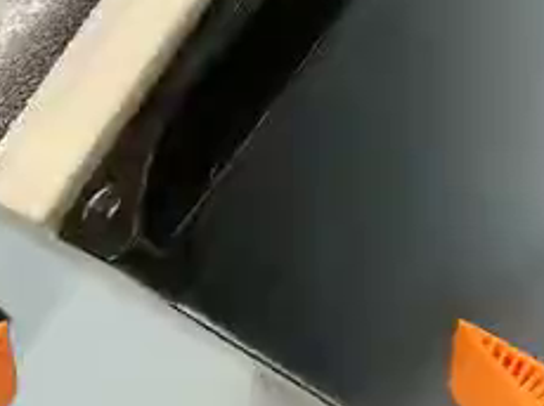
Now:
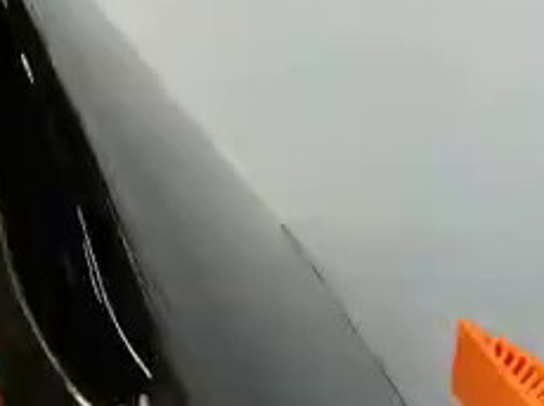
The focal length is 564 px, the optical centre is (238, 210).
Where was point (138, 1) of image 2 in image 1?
out of view
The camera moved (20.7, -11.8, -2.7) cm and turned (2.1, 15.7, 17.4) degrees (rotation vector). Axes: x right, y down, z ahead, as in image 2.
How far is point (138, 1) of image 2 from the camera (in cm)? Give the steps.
Match in image 1: out of view, so can't triangulate
Depth by eye ≈ 138.7 cm
